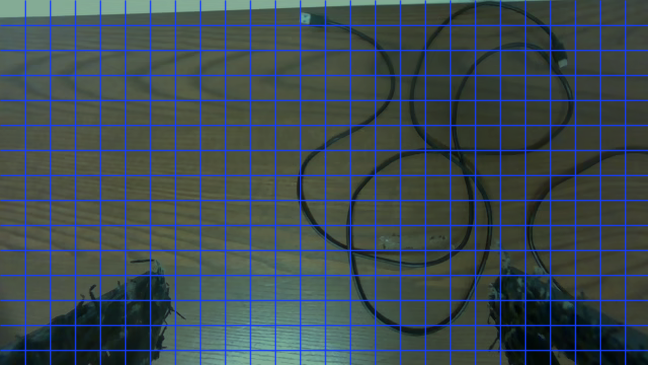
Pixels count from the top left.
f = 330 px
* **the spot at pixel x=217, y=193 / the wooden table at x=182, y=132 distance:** 9.8 centimeters
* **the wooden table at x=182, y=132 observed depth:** 43.2 centimeters
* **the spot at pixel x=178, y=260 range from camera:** 39.8 centimeters
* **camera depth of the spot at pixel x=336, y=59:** 42.5 centimeters
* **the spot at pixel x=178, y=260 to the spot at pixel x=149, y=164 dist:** 13.2 centimeters
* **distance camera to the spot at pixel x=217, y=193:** 40.9 centimeters
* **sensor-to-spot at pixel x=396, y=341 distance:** 35.0 centimeters
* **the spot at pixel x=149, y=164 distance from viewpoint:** 42.9 centimeters
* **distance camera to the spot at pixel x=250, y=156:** 41.4 centimeters
